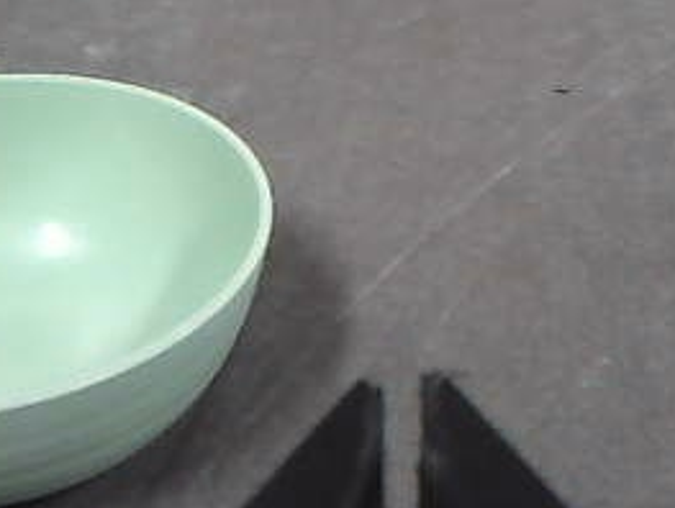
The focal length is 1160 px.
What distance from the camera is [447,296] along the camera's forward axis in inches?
13.69

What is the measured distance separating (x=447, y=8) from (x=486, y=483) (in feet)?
1.422

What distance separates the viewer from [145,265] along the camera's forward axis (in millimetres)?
332

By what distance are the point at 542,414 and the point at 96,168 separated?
14.3cm

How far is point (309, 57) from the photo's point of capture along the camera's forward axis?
46.6 centimetres

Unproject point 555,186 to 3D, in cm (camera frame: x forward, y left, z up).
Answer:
(39.8, -7.6, 2.3)

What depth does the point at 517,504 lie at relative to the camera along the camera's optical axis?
9.7cm

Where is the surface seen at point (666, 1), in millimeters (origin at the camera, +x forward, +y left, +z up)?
(530, -154, 118)

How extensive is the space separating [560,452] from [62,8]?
0.304 meters

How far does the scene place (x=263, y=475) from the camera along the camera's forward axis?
29.0 cm

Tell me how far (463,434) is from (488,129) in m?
0.324

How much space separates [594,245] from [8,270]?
0.588 feet

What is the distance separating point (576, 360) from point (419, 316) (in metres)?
0.046

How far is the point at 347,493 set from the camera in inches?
3.91

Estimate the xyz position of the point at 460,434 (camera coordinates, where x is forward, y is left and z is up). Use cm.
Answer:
(11.2, -1.2, -1.7)

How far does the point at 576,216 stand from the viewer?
0.383m

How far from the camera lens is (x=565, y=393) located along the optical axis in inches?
12.41

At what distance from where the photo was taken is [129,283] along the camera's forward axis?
332mm
